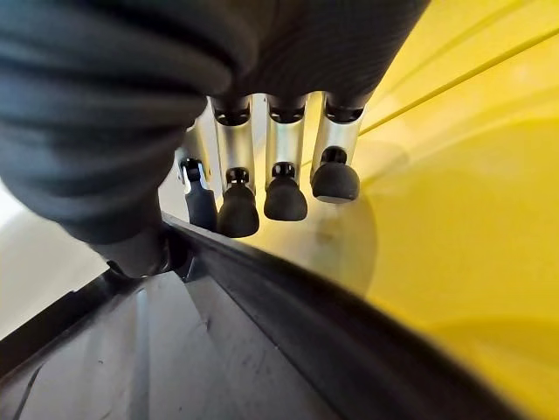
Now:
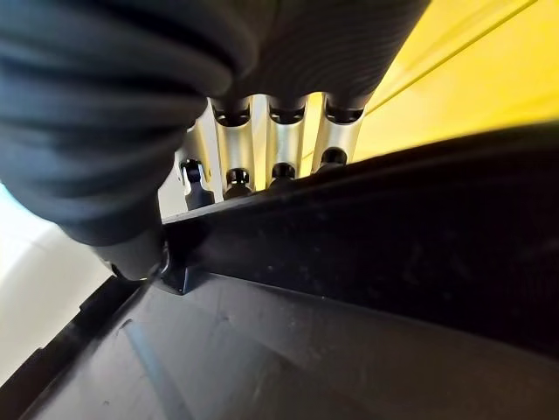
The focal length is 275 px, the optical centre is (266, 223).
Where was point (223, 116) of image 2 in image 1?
on the gripper
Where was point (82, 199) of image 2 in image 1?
on the gripper
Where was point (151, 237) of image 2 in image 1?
on the gripper
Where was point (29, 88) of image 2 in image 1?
on the gripper
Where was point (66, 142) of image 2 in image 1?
on the gripper
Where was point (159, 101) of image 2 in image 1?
on the gripper
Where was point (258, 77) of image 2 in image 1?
on the gripper
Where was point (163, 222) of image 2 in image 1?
on the gripper
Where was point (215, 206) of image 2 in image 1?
on the gripper
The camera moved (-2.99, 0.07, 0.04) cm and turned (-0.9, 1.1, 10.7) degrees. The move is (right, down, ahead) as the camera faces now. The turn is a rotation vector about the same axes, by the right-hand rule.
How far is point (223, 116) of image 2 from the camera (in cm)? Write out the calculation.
Same point in image 1: it moves with the camera, so can't triangulate
Depth by eye ~ 12.0 cm
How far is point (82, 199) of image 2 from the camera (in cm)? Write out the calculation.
Same point in image 1: it moves with the camera, so can't triangulate
Depth by eye ~ 6.2 cm
